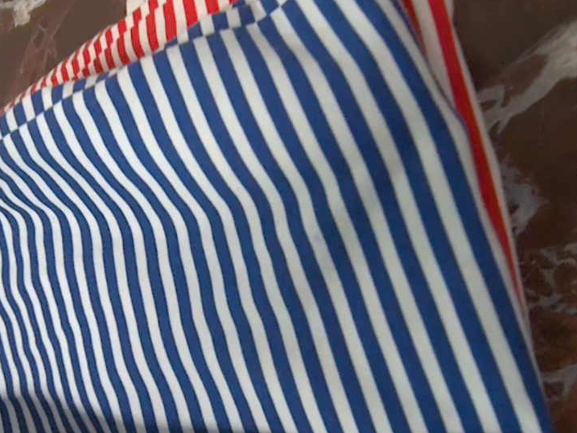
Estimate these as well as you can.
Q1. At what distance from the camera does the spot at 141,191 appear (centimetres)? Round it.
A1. 20 cm

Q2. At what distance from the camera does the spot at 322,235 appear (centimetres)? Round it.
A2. 18 cm

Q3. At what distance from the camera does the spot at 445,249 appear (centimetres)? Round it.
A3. 17 cm

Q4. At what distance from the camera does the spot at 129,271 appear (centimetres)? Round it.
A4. 20 cm

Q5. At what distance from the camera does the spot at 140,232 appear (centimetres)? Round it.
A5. 21 cm

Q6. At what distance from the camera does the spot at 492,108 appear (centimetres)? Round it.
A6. 22 cm

